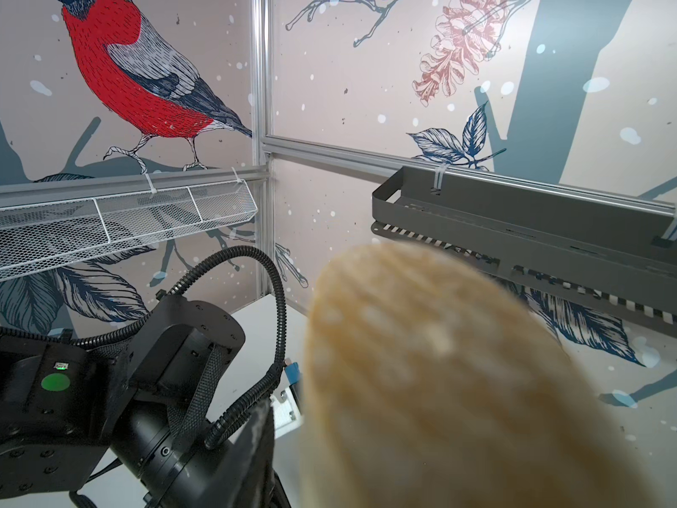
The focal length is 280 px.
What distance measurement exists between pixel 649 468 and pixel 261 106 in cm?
96.7

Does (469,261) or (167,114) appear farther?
(167,114)

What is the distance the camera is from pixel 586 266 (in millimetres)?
311

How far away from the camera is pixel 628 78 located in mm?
383

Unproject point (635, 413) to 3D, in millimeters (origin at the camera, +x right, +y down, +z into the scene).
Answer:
(456, 229, 466)

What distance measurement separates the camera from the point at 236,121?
68.3 centimetres

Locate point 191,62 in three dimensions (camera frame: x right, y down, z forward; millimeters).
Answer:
(-303, -367, 566)

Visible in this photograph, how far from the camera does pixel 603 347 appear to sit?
0.469 meters

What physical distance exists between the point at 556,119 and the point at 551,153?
45mm

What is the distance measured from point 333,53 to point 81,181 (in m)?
0.517

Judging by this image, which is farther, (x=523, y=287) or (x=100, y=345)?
(x=523, y=287)

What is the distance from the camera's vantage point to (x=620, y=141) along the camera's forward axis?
0.400 metres

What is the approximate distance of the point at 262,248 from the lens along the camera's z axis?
849 mm

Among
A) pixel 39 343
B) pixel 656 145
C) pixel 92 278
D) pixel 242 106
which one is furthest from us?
pixel 242 106

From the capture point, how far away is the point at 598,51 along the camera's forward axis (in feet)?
1.280

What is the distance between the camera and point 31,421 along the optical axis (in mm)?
158

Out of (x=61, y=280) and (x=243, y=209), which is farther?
(x=243, y=209)

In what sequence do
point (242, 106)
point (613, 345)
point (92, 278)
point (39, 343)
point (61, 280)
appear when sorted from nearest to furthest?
point (39, 343), point (613, 345), point (61, 280), point (92, 278), point (242, 106)

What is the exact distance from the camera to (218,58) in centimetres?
60.5

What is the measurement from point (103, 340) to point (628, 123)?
0.644m

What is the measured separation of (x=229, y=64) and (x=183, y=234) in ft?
1.222

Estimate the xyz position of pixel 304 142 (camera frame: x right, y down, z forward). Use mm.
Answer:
(-81, -241, 654)

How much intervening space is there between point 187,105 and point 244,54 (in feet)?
0.603
